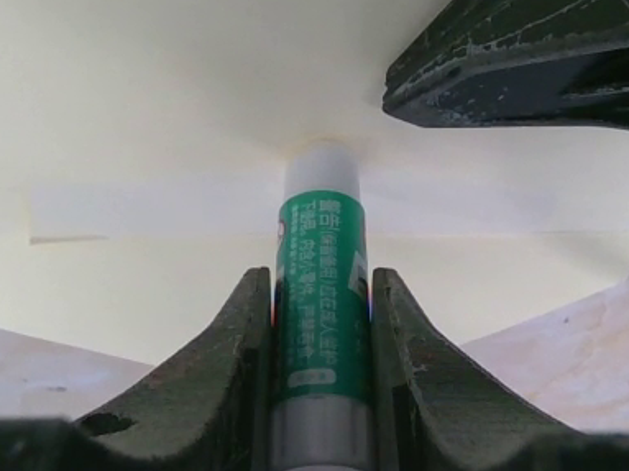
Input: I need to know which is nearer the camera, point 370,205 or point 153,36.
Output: Point 153,36
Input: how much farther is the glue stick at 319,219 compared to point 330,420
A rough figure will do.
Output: 3 cm
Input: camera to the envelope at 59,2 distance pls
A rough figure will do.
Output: 13 cm
